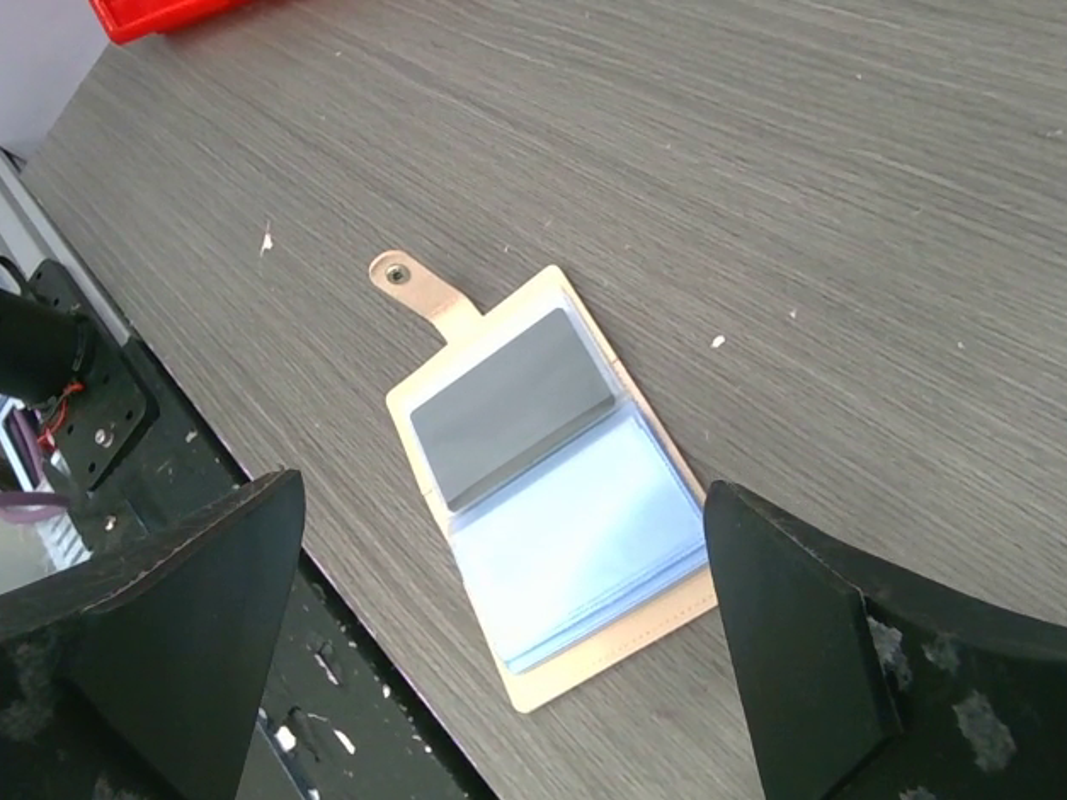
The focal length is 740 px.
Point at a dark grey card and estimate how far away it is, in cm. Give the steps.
Location: (524, 400)
Opposite edges: (430, 467), (593, 353)
Size in the image = √((593 - 430)² + (467 - 353)²) = 199 px
Physical size ≈ 8.6 cm
Distance = focal length × physical size / size in the image = 740 × 8.6 / 199 = 32.0 cm
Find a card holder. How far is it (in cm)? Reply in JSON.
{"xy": [559, 489], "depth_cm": 29.1}
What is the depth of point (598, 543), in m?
0.278
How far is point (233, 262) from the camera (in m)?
0.442
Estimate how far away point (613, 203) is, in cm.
32.7
